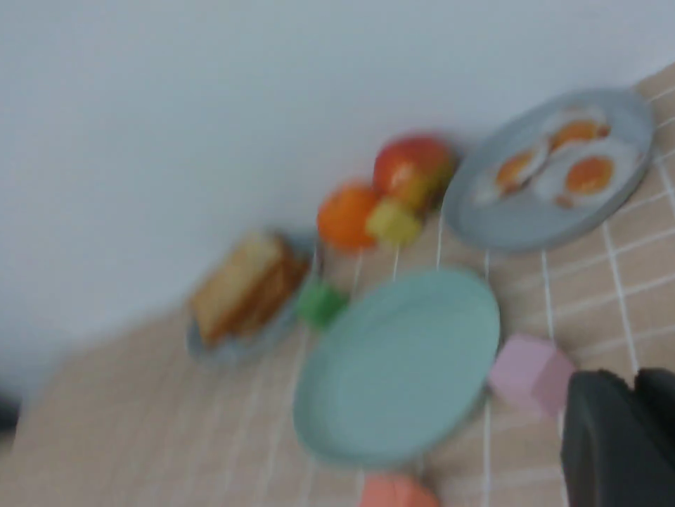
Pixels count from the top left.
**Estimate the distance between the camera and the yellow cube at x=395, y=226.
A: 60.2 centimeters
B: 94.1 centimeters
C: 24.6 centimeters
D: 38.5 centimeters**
A: 60.2 centimeters

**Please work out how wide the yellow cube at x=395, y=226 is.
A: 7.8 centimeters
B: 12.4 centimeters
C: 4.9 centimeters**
C: 4.9 centimeters

